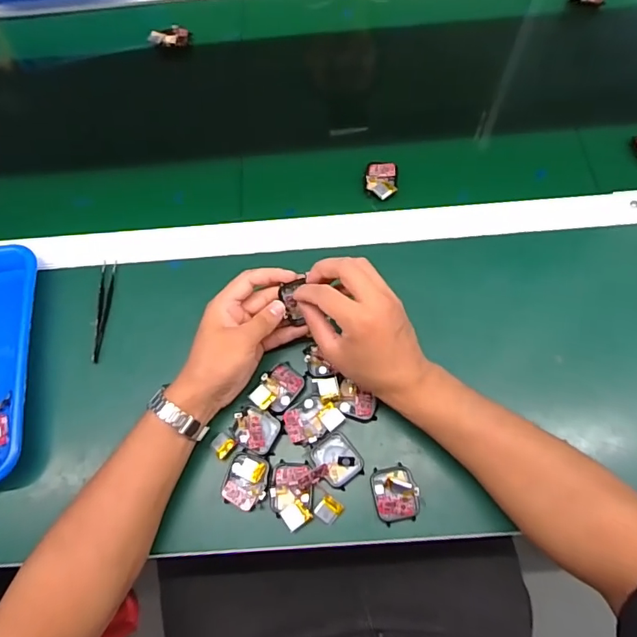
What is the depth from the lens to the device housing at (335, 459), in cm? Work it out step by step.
Edges: (319, 440), (353, 479)
Real span across the view ≈ 4.7 cm
Span in the image = sqrt((353 - 319)^2 + (479 - 440)^2) = 52 px
Focal length ≈ 480 px
Distance from the camera = focal length * real span / span in the image = 480 * 4.7 / 52 = 43.4 cm
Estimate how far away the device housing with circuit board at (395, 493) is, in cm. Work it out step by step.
Edges: (399, 462), (412, 519)
Real span across the view ≈ 5.2 cm
Span in the image = sqrt((412 - 399)^2 + (519 - 462)^2) = 58 px
Distance from the camera = focal length * real span / span in the image = 480 * 5.2 / 58 = 43.0 cm
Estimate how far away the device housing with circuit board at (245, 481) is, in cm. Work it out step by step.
Edges: (257, 455), (239, 509)
Real span across the view ≈ 5.2 cm
Span in the image = sqrt((257 - 239)^2 + (509 - 455)^2) = 57 px
Distance from the camera = focal length * real span / span in the image = 480 * 5.2 / 57 = 43.8 cm
